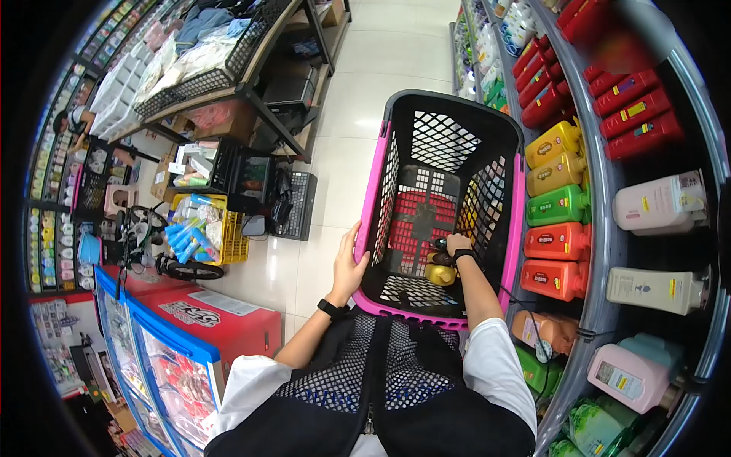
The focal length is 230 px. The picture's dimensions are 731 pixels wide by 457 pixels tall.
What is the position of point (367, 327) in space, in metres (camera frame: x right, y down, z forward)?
(-0.024, 0.176, 0.424)

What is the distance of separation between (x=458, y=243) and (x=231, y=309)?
49.47 inches

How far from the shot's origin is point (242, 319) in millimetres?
1036

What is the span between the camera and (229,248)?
1196 millimetres

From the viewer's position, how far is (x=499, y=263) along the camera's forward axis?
525 mm

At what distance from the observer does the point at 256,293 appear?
1408 mm

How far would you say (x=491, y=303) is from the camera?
1.286 feet

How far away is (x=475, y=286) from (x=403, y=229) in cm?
51.8

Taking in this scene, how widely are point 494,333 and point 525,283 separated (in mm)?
314

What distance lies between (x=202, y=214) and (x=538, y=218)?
5.222 feet

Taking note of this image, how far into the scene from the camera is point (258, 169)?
6.785 feet

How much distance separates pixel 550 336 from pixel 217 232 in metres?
1.517

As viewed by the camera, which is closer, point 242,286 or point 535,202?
point 535,202

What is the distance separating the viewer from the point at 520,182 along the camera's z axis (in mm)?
493

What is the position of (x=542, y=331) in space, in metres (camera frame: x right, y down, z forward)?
(0.390, 0.228, 0.426)

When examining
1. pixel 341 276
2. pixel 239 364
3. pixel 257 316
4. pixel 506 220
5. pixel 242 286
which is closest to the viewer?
pixel 239 364

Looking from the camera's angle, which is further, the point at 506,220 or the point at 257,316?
the point at 257,316

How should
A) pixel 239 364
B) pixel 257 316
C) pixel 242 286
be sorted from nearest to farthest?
pixel 239 364 < pixel 257 316 < pixel 242 286

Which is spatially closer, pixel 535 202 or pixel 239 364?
pixel 239 364

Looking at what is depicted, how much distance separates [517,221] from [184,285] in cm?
178.6

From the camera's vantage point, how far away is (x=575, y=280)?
1.195ft

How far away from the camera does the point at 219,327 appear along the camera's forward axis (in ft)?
2.824

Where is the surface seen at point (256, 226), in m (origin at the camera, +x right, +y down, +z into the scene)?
(-0.683, -0.054, 1.168)
